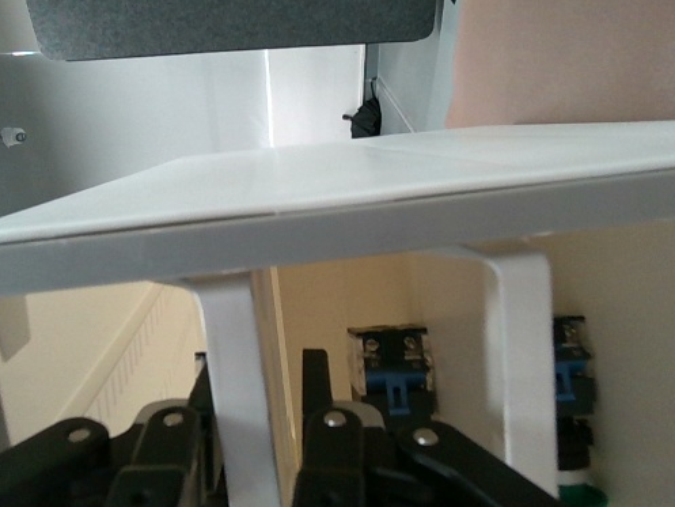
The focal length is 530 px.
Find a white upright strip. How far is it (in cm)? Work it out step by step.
Location: (235, 397)
Endpoints: (213, 403), (267, 394)
Size in pixels = √((267 - 213)² + (403 - 394)²) = 55 px
Physical size ≈ 1.2 cm
Depth = focal length · physical size / size in pixels = 530 · 1.2 / 55 = 11.6 cm
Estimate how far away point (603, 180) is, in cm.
11.1
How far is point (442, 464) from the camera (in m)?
0.101
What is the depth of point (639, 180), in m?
0.112
